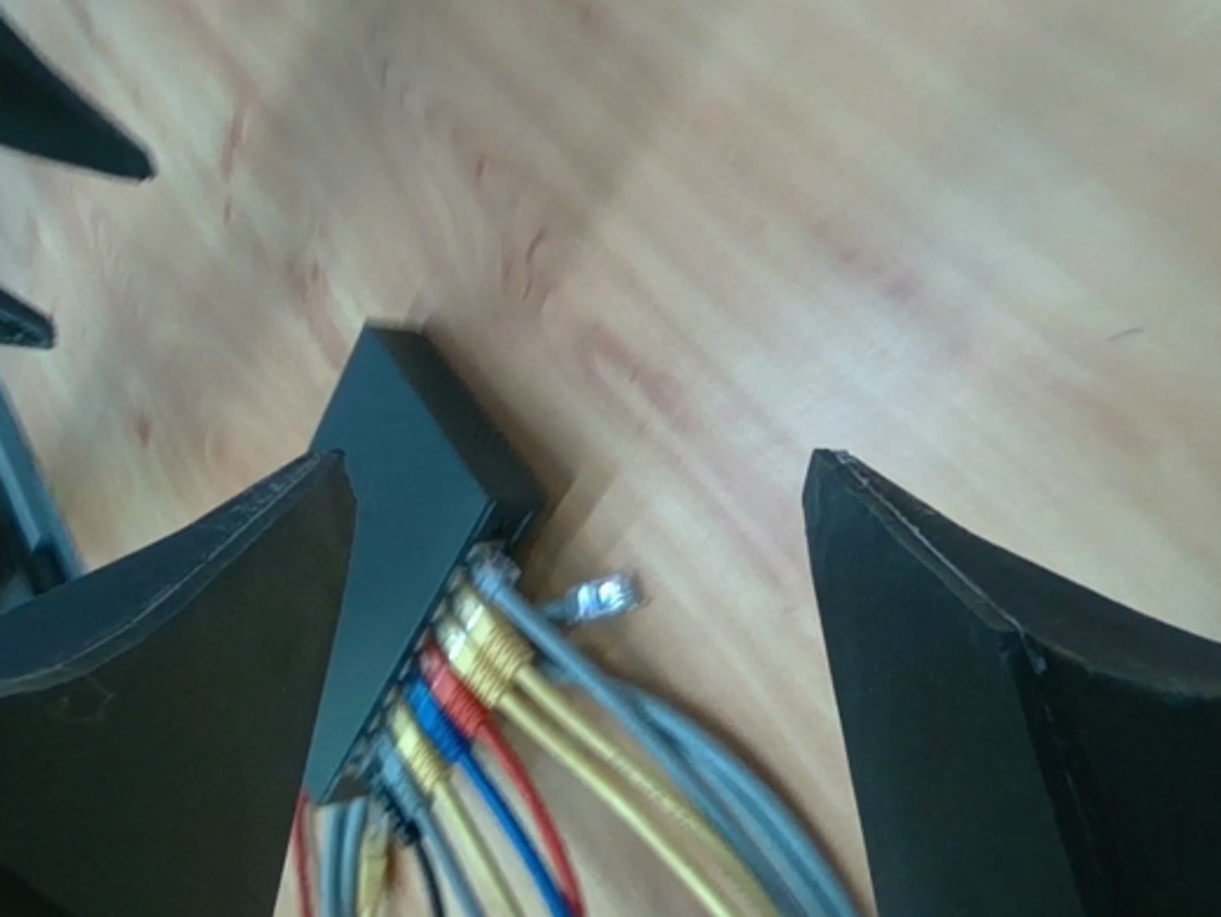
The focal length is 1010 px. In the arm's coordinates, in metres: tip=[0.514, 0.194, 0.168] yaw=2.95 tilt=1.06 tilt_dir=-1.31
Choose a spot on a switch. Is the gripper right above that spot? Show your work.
Switch: at (403, 478)
Where the gripper would land: (926, 429)
Error right in the image ≈ -0.179 m
Error up in the image ≈ -0.022 m
Image right, in the arm's axes = (cos(yaw), sin(yaw)) = (cos(2.95), sin(2.95)) = (-0.982, 0.190)
Image up, in the arm's axes = (-sin(yaw), cos(yaw)) = (-0.190, -0.982)
Move = error right × image right + error up × image up = -0.179 × (-0.982, 0.190) + (-0.022) × (-0.190, -0.982) = (0.180, -0.012) m
Target = tip + move = (0.514, 0.194) + (0.180, -0.012) = (0.694, 0.182) m
Length of the move = √(0.180² + (-0.012)²) = 0.180 m
Lined up (within 0.02 m)? 0.180 ≥ 0.02, so no
